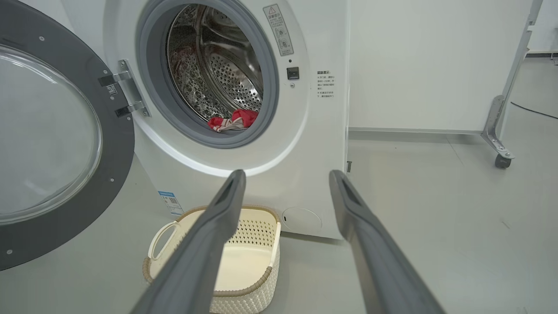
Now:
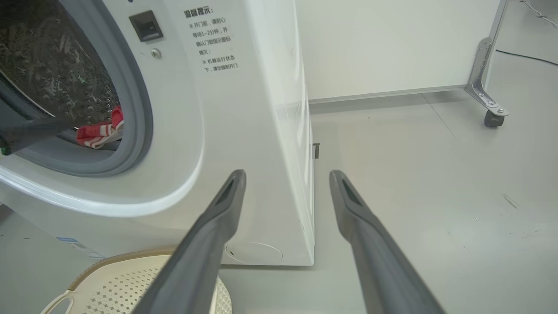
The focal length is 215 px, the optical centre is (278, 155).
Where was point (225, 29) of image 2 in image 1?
[333, 80]
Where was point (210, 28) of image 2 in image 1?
[326, 79]
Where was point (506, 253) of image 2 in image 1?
[493, 256]
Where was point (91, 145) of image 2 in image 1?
[217, 129]
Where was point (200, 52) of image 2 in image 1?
[318, 88]
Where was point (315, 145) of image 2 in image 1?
[348, 162]
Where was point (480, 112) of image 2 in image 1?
[492, 155]
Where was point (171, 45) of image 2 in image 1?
[301, 82]
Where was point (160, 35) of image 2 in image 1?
[297, 78]
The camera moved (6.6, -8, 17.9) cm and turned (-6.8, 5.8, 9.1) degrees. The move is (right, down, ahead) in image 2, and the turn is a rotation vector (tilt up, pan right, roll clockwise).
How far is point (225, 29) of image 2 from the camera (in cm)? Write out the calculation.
In image 1: (333, 80)
Lens distortion: small
Without the rotation = (333, 80) rotated by (6.8, -5.8, -9.1) degrees = (298, 45)
Disparity in x = 298 − 225 = 73 px
Pixels from centre = 298 − 278 = 20 px
Depth = (focal length × move right − pixels from centre × move ahead) ÷ disparity = (215 × 6.6 − 20 × 17.9) ÷ 73 = (1419 − 358) ÷ 73 = 1061 ÷ 73 = 14.5 cm
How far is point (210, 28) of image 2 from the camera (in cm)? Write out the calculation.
In image 1: (326, 79)
Lens distortion: small
Without the rotation = (326, 79) rotated by (6.8, -5.8, -9.1) degrees = (290, 45)
Disparity in x = 290 − 210 = 80 px
Pixels from centre = 290 − 278 = 12 px
Depth = (focal length × move right − pixels from centre × move ahead) ÷ disparity = (215 × 6.6 − 12 × 17.9) ÷ 80 = (1419 − 214.8) ÷ 80 = 1204.2 ÷ 80 = 15.1 cm
